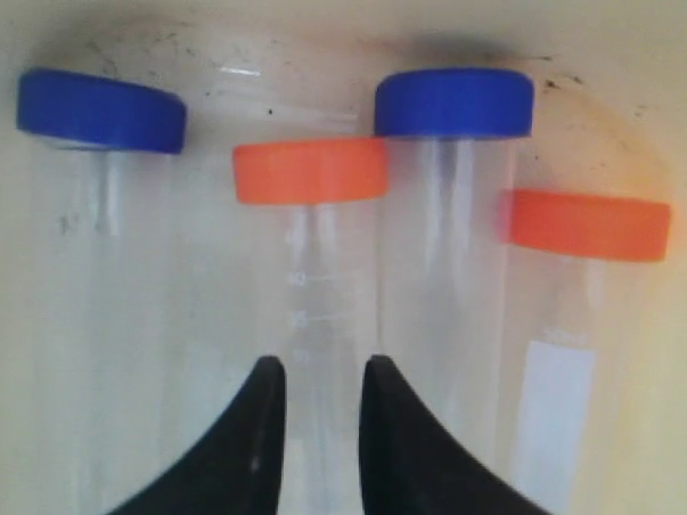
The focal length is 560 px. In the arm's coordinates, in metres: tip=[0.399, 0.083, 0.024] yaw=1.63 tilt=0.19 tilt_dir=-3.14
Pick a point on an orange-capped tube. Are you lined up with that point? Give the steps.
Orange-capped tube: pixel (311, 172)
Going straight down, the gripper lands at: (320, 352)
Error right in the picture ≈ -0.004 m
Error up in the picture ≈ 0.048 m
Picture right, in the arm's axes = (cos(yaw), sin(yaw)) = (cos(1.63), sin(1.63)) = (-0.059, 0.998)
Picture up, in the arm's axes = (-sin(yaw), cos(yaw)) = (-0.998, -0.059)
Move = error right * picture right + error up * picture up = -0.004 * (-0.059, 0.998) + 0.048 * (-0.998, -0.059) = (-0.048, -0.007) m
Goal = tip + move = (0.399, 0.083) + (-0.048, -0.007) = (0.351, 0.076) m
Distance to move = sqrt((-0.048)^2 + (-0.007)^2) = 0.049 m
Lined up (within 0.02 m)? 0.049 >= 0.02, so no
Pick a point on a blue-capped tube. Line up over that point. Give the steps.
Blue-capped tube: pixel (452, 101)
Going straight down, the gripper lands at: (320, 352)
Error right in the picture ≈ 0.024 m
Error up in the picture ≈ 0.063 m
Picture right, in the arm's axes = (cos(yaw), sin(yaw)) = (cos(1.63), sin(1.63)) = (-0.059, 0.998)
Picture up, in the arm's axes = (-sin(yaw), cos(yaw)) = (-0.998, -0.059)
Move = error right * picture right + error up * picture up = 0.024 * (-0.059, 0.998) + 0.063 * (-0.998, -0.059) = (-0.064, 0.020) m
Goal = tip + move = (0.399, 0.083) + (-0.064, 0.020) = (0.335, 0.103) m
Distance to move = sqrt((-0.064)^2 + 0.020^2) = 0.067 m
Lined up already (within 0.02 m)? 0.067 >= 0.02, so no
